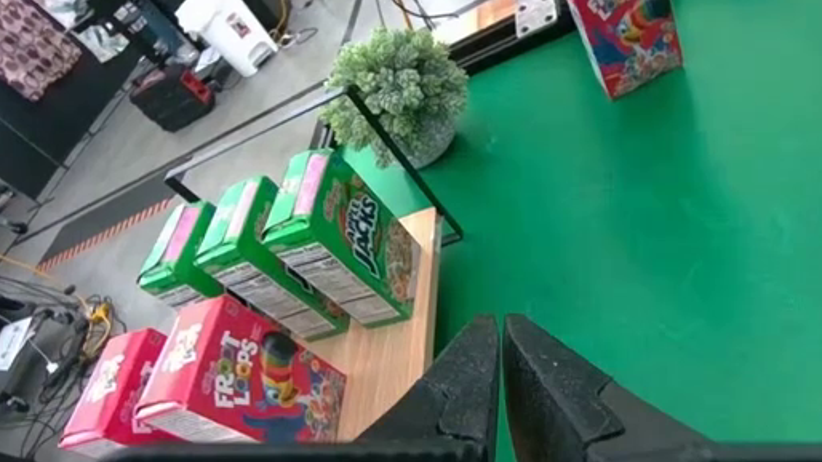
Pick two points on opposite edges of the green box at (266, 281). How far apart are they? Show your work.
Actual span ~ 12.0 cm
Opposite edges: (221, 197), (296, 335)
Span in the image = sqrt((296 - 221)**2 + (335 - 197)**2) = 157 px
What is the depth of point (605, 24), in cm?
43.8
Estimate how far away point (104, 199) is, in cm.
369.5
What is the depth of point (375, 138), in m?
0.51
